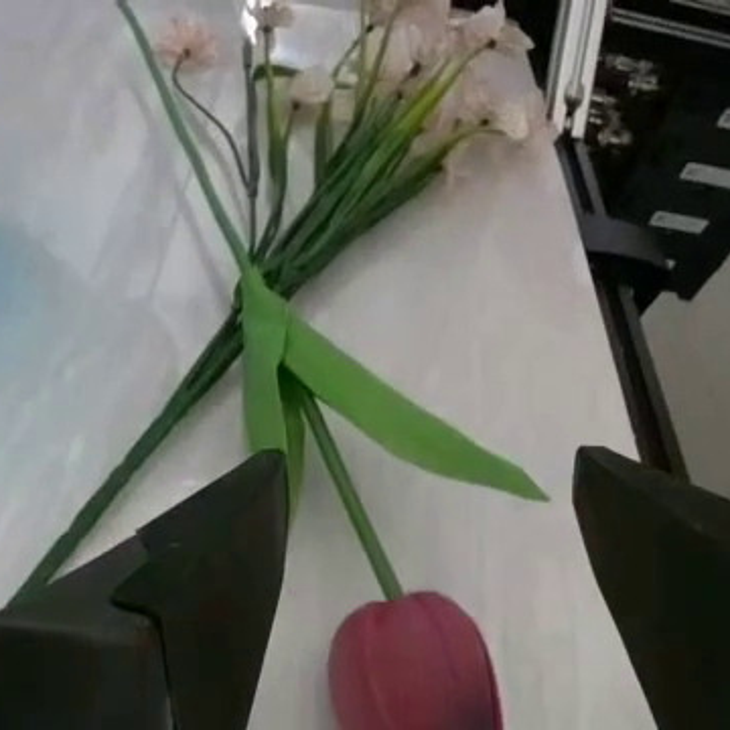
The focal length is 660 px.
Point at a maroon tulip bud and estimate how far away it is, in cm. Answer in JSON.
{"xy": [412, 660], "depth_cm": 13.3}
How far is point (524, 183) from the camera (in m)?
0.291
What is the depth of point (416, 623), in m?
0.138
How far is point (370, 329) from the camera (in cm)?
22.8
